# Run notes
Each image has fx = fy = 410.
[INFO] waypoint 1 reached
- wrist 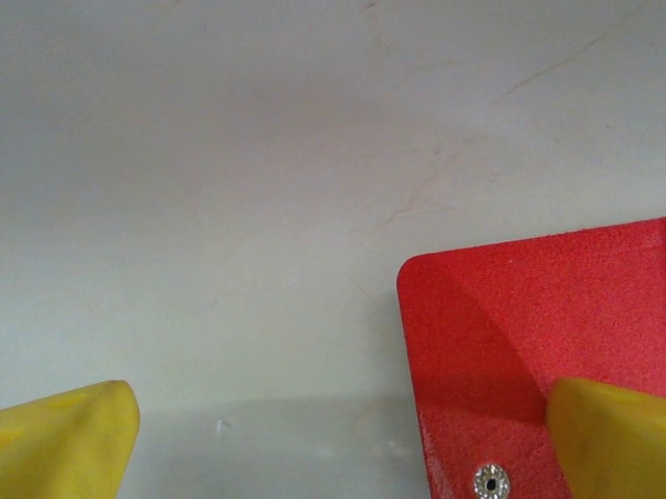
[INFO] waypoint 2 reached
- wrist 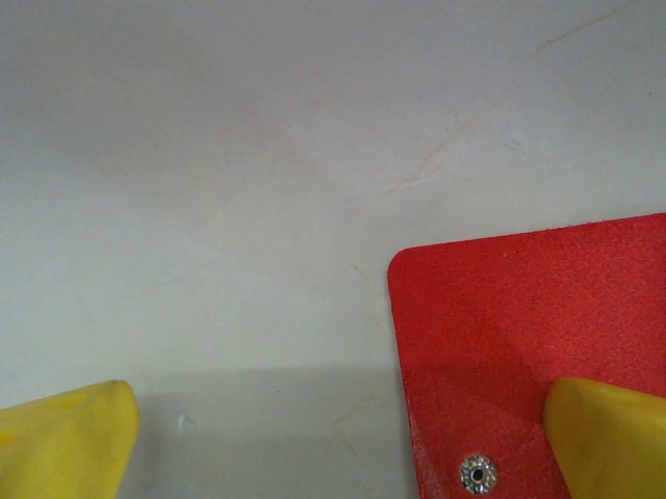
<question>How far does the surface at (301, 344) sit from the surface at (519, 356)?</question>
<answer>5.2 cm.</answer>
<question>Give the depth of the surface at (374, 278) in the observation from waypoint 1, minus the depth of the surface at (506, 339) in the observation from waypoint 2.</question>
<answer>2.0 cm.</answer>
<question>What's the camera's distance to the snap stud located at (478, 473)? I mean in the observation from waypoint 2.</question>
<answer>9.6 cm.</answer>
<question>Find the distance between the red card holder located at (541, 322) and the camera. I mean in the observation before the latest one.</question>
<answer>9.6 cm.</answer>
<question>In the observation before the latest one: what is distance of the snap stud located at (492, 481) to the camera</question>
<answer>9.5 cm.</answer>
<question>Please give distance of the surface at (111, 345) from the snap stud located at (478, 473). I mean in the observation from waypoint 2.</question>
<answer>9.8 cm.</answer>
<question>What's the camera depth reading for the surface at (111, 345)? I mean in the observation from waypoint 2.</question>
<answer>10.9 cm.</answer>
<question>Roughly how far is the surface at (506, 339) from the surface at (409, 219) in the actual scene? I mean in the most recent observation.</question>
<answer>3.6 cm.</answer>
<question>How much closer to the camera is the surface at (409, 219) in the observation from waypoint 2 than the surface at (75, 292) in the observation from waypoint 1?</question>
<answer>3.8 cm.</answer>
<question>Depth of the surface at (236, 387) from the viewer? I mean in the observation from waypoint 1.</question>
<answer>12.4 cm.</answer>
